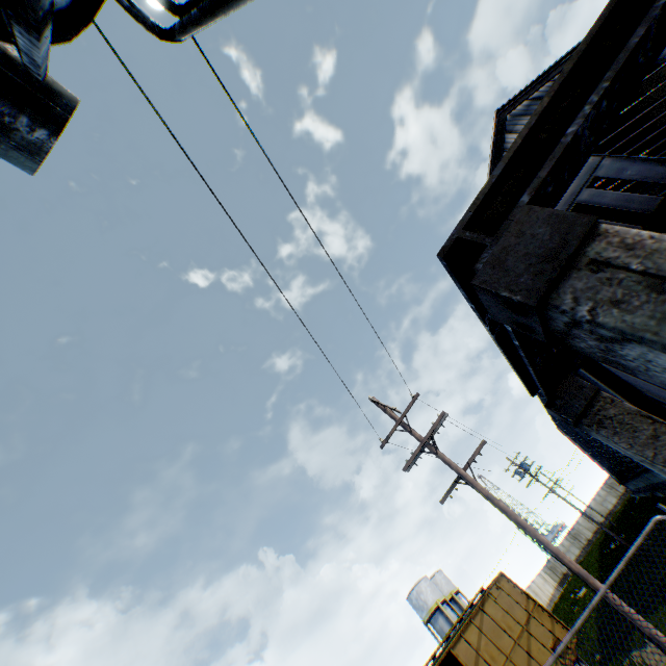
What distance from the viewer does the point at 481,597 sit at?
14.5 m

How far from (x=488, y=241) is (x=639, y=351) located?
550mm

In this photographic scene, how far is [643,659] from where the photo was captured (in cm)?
1063

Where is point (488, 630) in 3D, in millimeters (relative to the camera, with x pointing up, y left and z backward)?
(-11926, -6245, -13367)

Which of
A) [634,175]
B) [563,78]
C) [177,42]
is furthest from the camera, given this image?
[634,175]

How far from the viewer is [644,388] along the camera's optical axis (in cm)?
1273

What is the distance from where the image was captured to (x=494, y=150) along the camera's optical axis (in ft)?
68.0

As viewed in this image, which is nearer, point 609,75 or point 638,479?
point 609,75

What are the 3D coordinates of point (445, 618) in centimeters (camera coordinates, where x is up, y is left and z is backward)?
(-3603, -1424, -4200)

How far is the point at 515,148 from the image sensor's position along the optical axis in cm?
127

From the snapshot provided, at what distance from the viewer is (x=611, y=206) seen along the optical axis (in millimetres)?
15586

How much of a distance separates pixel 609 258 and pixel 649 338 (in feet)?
0.84

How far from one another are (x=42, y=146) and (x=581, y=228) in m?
3.74

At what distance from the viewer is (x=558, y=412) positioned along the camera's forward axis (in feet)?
8.73

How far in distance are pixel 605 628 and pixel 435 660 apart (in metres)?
9.76

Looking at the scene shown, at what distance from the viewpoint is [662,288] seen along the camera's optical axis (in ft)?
2.83

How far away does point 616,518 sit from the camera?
149 feet

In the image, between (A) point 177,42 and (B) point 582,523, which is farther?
(B) point 582,523

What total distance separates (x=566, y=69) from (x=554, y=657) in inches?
340

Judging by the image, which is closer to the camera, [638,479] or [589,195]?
[589,195]

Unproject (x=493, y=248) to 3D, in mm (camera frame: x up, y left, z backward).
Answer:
(300, -568, -1177)

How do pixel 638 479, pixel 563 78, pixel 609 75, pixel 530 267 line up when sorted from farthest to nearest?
pixel 638 479 → pixel 563 78 → pixel 609 75 → pixel 530 267

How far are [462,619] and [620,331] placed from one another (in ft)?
63.7
